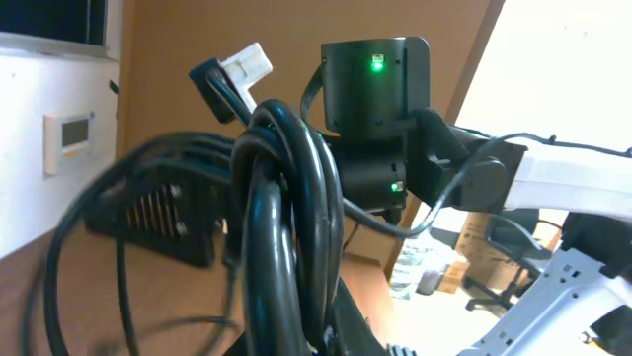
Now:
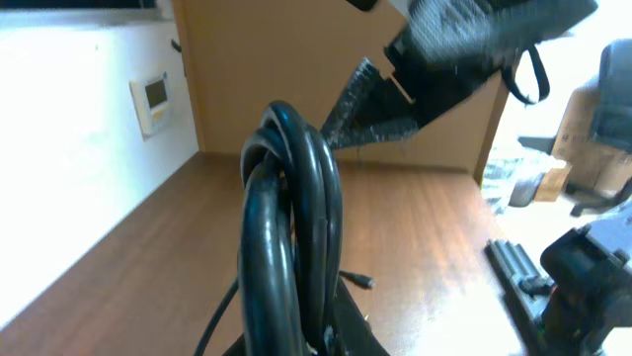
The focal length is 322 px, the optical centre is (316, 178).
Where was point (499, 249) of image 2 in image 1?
[394, 353]
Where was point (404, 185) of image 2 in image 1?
hidden
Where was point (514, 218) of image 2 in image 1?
[419, 305]
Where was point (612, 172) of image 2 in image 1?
[499, 274]
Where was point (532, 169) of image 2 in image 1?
[438, 260]
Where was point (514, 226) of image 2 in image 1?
[418, 314]
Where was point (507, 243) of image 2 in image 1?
[402, 349]
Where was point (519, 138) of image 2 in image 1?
[431, 230]
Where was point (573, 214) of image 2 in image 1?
[467, 307]
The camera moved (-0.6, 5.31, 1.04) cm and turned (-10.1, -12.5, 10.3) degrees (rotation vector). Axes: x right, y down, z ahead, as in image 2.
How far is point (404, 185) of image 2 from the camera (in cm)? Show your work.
Match in image 1: hidden, so can't triangulate
Depth by eye: about 82.4 cm
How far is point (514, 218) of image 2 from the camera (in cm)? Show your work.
Match in image 1: (419, 305)
Lens distortion: small
Without the rotation = (419, 305) rotated by (10.1, 12.5, -10.3) degrees = (514, 225)
Parallax in y = 225 - 218 = 7 px, too small to triangulate
Depth by eye: about 210.9 cm
